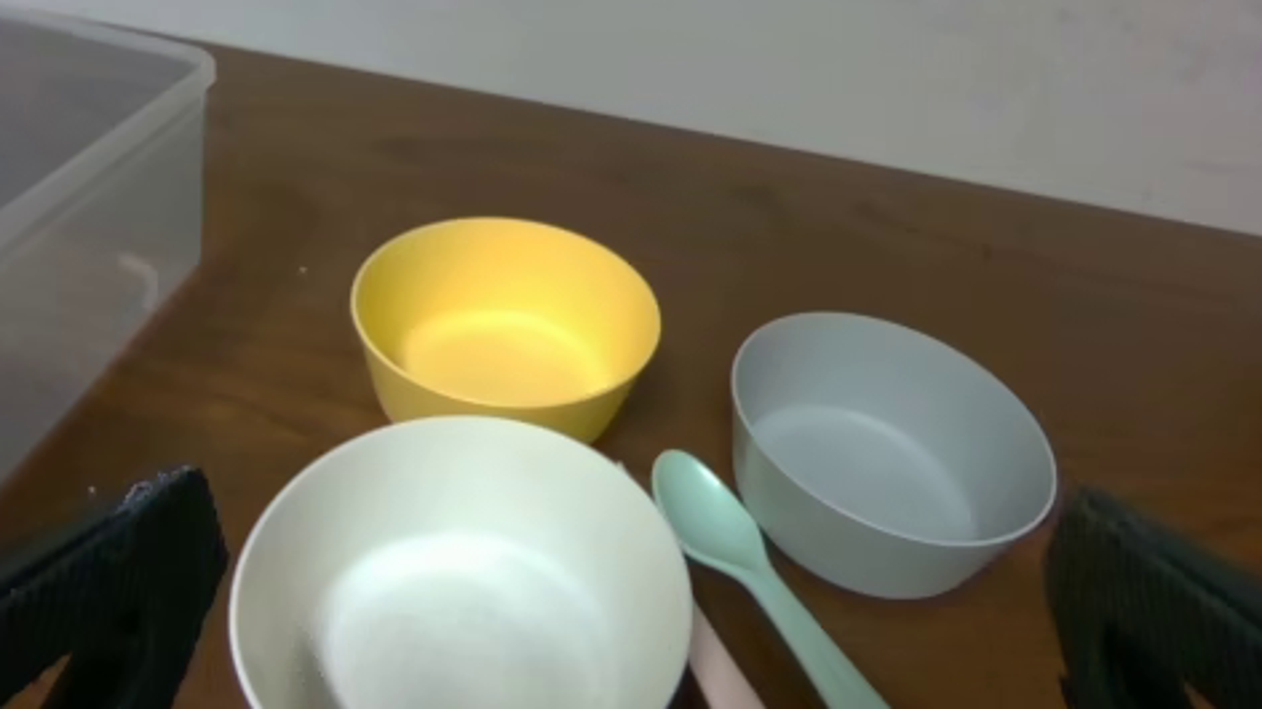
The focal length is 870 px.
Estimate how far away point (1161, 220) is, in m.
0.629
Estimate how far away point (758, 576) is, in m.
0.290
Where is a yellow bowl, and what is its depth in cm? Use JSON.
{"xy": [506, 314], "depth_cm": 39.3}
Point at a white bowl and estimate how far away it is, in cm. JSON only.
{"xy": [891, 448], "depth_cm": 37.1}
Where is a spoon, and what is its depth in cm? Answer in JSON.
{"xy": [715, 525], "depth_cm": 31.4}
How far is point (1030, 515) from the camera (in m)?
0.302
